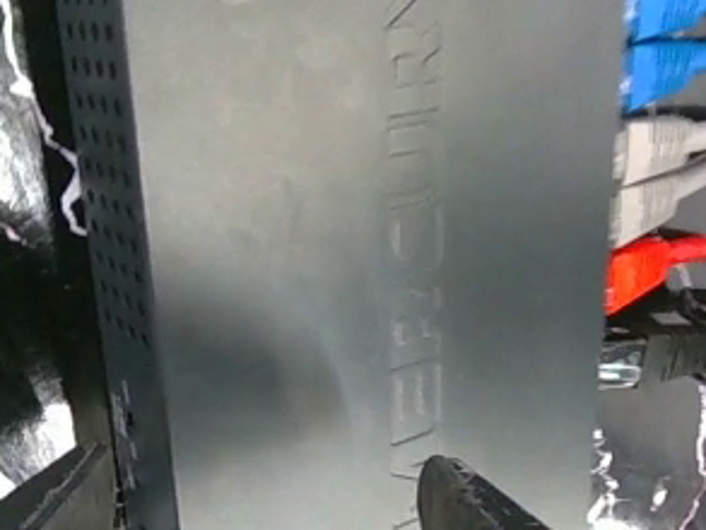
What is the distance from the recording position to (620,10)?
0.588ft

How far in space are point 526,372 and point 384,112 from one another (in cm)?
6.3

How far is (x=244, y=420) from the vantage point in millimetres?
149

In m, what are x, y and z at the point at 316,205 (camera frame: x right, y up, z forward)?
(-0.006, 0.009, 0.150)

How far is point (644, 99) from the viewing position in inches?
7.99

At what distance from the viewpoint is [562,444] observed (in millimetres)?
198

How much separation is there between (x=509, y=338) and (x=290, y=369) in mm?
49

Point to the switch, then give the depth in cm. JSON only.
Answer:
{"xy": [348, 128], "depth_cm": 15.0}

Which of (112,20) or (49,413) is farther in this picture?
(49,413)

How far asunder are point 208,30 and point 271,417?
6.1 centimetres

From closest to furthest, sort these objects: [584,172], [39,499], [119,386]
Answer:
1. [39,499]
2. [119,386]
3. [584,172]

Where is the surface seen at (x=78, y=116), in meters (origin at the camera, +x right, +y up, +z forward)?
(-0.042, 0.022, 0.143)

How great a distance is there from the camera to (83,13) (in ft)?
0.437

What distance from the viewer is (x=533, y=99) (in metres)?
0.171

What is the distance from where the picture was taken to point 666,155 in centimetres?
21.2

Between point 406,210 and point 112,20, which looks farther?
point 406,210

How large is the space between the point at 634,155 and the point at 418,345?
70 mm

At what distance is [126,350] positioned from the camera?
0.147 meters
